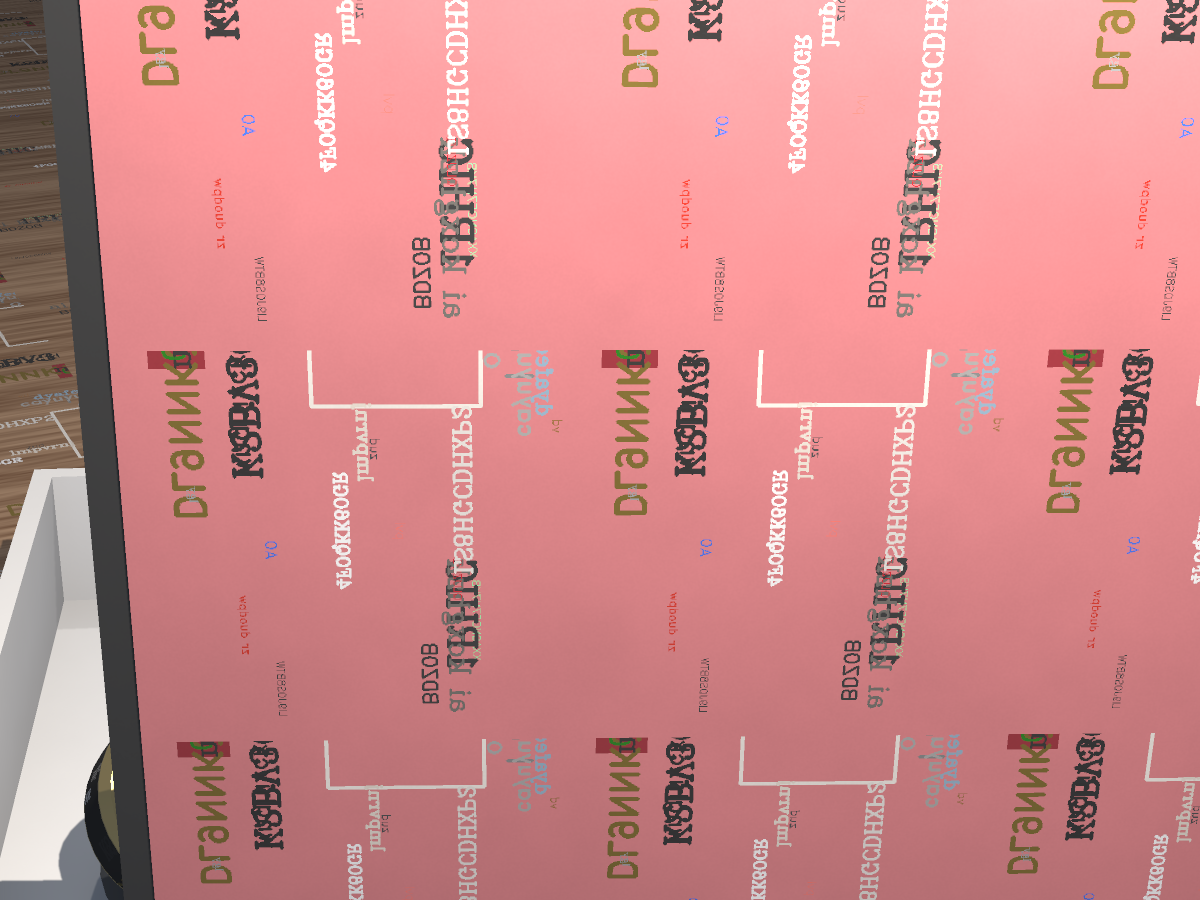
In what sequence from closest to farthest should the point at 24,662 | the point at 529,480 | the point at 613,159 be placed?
the point at 613,159, the point at 529,480, the point at 24,662

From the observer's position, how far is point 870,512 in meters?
0.590

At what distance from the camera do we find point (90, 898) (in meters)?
0.907

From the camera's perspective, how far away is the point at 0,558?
119.7 centimetres

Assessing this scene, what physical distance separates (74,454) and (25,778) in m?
0.371

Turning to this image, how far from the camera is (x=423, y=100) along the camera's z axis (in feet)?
1.766

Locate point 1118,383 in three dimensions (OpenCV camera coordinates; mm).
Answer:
(138, -18, 577)

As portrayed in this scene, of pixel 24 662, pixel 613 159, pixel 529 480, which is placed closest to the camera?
pixel 613 159

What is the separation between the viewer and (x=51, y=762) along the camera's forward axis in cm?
100.3

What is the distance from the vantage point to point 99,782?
2.831 ft

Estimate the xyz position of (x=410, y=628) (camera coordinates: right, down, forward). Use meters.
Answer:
(-0.052, 0.049, 0.599)

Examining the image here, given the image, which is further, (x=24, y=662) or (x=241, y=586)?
(x=24, y=662)

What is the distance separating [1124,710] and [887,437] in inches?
4.44

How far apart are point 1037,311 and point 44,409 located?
3.104ft

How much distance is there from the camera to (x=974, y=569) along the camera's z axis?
59.8 cm

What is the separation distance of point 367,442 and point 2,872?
1.434 ft

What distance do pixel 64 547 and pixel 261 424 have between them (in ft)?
1.957

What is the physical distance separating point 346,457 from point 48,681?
545 mm

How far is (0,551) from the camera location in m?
1.205

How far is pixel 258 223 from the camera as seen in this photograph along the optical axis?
1.803 feet

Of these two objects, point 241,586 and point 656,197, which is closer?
point 656,197

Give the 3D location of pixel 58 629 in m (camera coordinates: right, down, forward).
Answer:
(-0.279, 0.093, 1.118)
